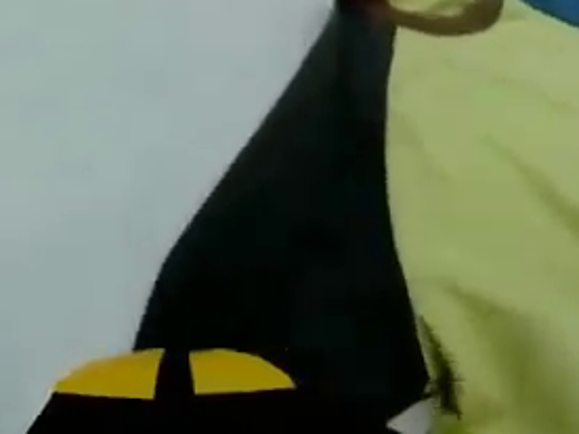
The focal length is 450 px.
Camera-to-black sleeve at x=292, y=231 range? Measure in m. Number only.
0.151
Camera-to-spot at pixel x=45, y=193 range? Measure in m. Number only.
0.154
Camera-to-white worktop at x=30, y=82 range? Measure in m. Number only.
0.188
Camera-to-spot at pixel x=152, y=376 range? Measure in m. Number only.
0.091
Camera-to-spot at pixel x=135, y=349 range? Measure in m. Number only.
0.126
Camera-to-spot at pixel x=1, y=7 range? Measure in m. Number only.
0.226
